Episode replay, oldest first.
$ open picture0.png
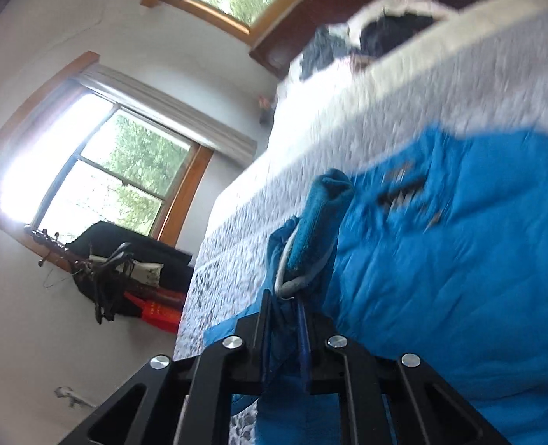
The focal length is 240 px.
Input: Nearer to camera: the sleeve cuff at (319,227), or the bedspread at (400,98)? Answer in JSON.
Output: {"result": "sleeve cuff"}
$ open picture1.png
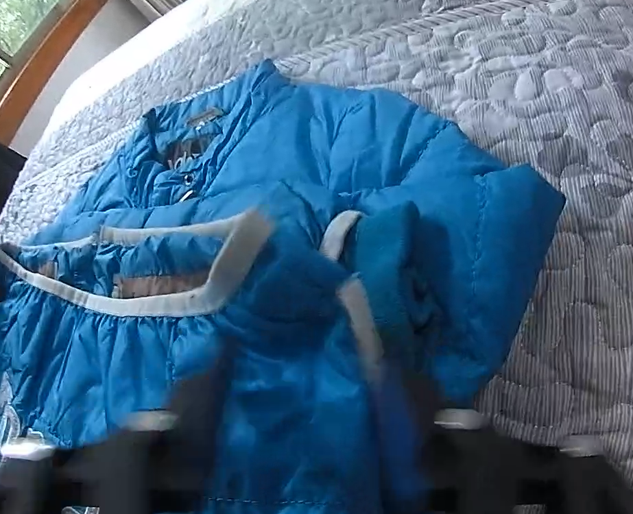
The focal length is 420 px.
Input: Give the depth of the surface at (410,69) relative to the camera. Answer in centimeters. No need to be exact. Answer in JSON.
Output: {"result_cm": 24}
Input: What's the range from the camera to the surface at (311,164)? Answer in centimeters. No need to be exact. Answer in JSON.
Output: {"result_cm": 23}
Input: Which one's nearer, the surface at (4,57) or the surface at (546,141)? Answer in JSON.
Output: {"result": "surface at (546,141)"}
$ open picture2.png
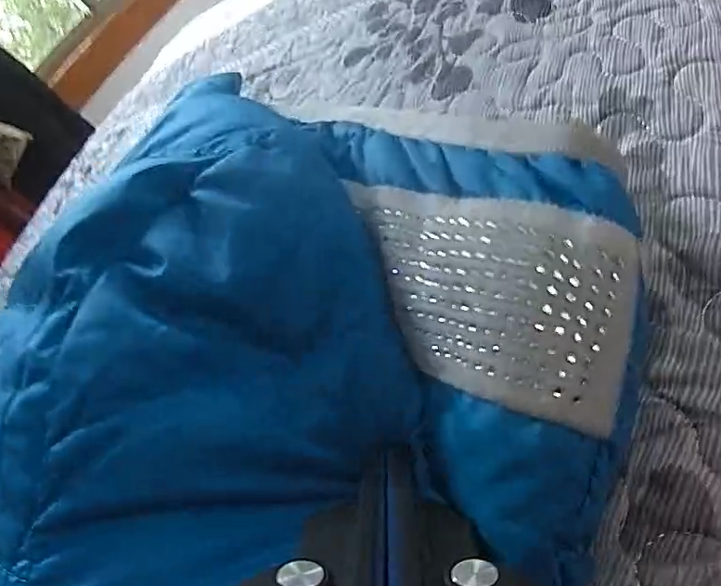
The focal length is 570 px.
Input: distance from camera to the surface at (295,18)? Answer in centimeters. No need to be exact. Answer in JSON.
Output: {"result_cm": 52}
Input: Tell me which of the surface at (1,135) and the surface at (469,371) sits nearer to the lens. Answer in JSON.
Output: {"result": "surface at (469,371)"}
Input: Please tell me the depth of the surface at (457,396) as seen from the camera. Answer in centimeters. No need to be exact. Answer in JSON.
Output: {"result_cm": 11}
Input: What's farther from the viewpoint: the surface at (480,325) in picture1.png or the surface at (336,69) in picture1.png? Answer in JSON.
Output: {"result": "surface at (336,69) in picture1.png"}
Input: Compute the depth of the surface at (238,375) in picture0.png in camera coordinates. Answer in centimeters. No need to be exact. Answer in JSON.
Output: {"result_cm": 7}
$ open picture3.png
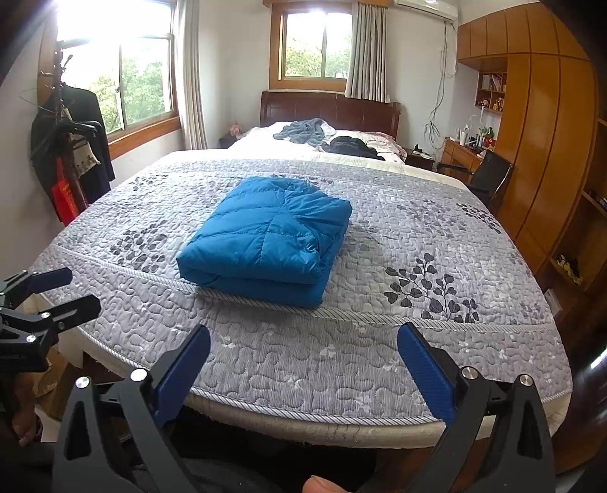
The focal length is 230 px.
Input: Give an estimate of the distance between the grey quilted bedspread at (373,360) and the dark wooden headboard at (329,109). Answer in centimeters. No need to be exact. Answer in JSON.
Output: {"result_cm": 306}
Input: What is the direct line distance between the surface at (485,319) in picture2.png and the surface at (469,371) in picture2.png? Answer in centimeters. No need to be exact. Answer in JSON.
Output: {"result_cm": 1}
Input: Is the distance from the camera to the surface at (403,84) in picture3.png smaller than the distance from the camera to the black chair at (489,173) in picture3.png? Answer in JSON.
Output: {"result": false}
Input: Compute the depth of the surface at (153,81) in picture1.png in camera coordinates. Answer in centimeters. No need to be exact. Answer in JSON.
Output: {"result_cm": 48}
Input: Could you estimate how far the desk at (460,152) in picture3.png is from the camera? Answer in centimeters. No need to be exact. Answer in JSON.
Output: {"result_cm": 207}
